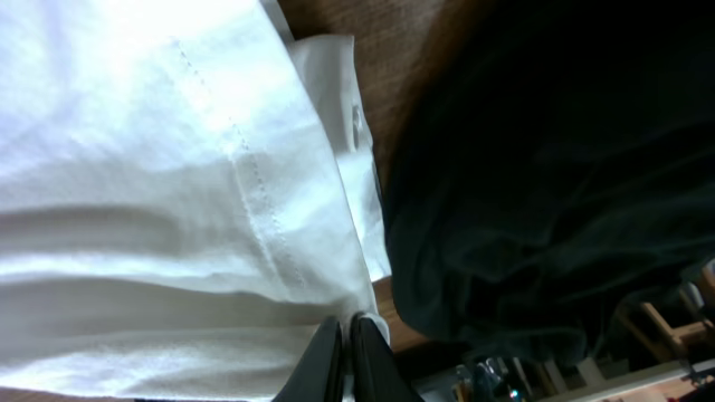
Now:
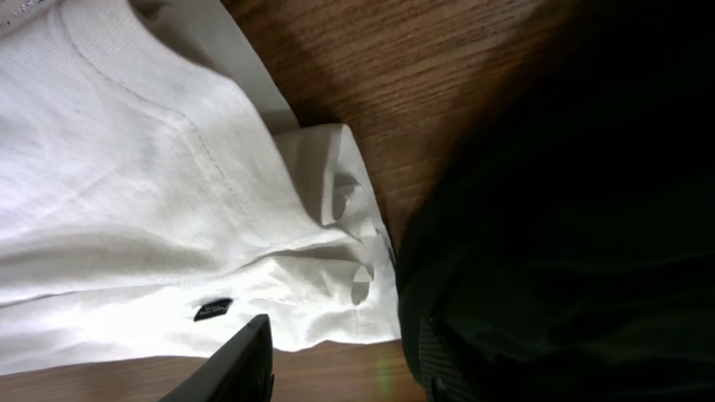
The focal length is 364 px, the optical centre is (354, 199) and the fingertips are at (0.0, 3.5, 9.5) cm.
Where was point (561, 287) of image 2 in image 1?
[562, 176]
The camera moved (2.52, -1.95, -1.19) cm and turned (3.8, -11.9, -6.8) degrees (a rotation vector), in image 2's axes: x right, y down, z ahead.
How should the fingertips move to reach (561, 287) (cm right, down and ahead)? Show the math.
Match in image 1: (562, 176)
Lens distortion: small
With the camera's turn undone = (562, 176) rotated by (-3.8, 11.9, 6.8) degrees = (678, 232)
Parallax in x = 678 − 561 = 117 px
Pixels from centre = 678 − 354 = 324 px
Depth = (focal length × move right − pixels from centre × move ahead) / parallax = (364 × 2.52 − 324 × (-1.19)) / 117 = (917.28 − (-385.56)) / 117 = 1302.84 / 117 = 11.1 cm
Right of the camera = (x − centre x) × depth / focal length = (561 − 354) × 11.1 / 364 = 6.3 cm
Down from the camera = (y − centre y) × depth / focal length = (287 − 199) × 11.1 / 364 = 2.7 cm
From the fingertips = (right, down, depth) − fingertips = (6.3, 2.7, 11.1) − (0.0, 3.5, 9.5) = (6.3, -0.8, 1.6) cm
Between the fingers? no
